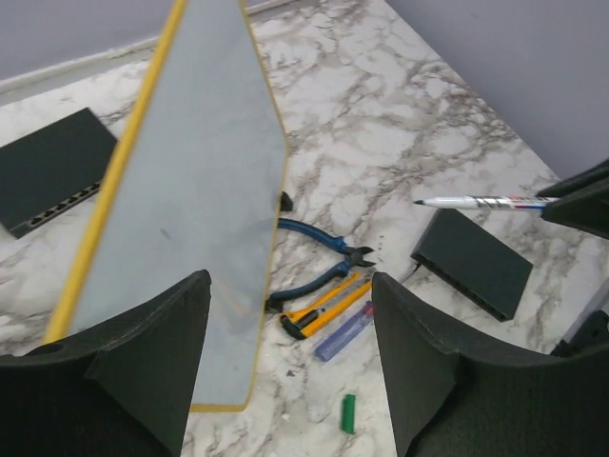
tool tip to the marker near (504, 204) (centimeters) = 19.2
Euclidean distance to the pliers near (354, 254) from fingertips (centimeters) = 34.9
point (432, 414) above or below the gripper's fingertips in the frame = below
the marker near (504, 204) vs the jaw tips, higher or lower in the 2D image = higher
